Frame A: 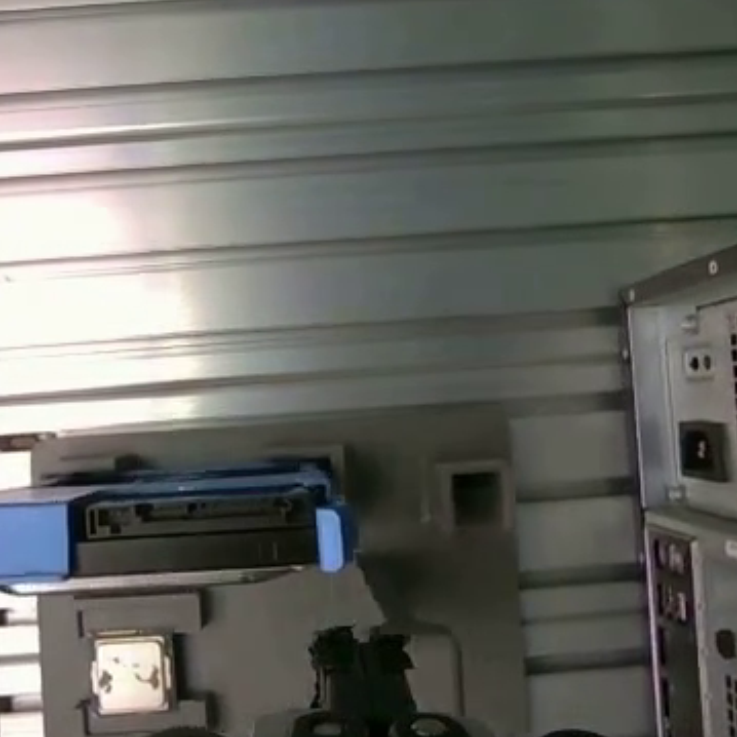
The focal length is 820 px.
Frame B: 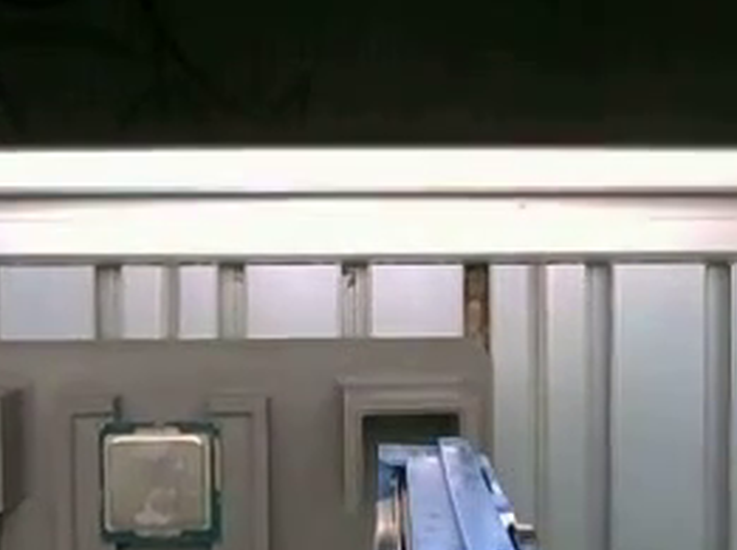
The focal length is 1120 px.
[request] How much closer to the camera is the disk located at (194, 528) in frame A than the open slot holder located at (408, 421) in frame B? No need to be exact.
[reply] 122 mm.
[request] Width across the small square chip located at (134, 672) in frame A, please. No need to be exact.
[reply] 35 mm.
